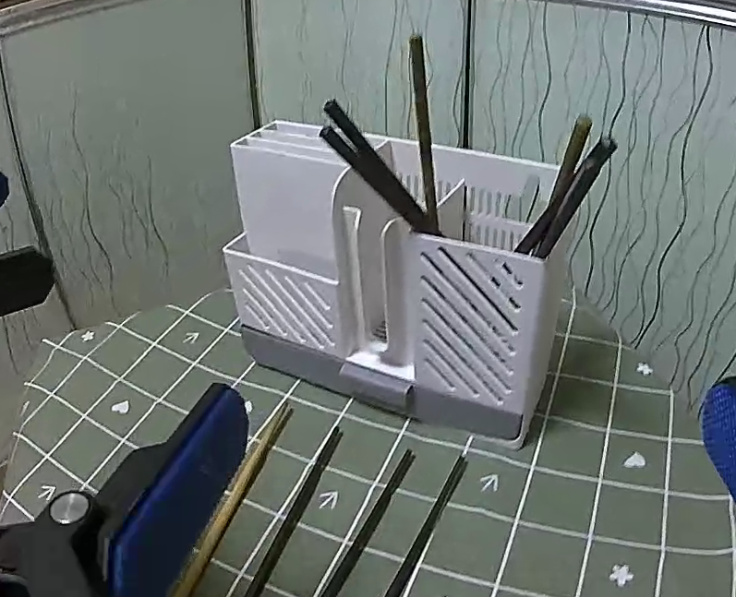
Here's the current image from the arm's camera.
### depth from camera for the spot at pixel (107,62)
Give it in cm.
74.2 cm

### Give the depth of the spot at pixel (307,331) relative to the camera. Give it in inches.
16.6 in

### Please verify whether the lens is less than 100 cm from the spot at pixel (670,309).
yep

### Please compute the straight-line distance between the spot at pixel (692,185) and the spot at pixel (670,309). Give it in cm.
16.6 cm

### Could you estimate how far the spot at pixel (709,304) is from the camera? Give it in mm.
581 mm

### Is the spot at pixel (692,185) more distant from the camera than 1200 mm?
nope

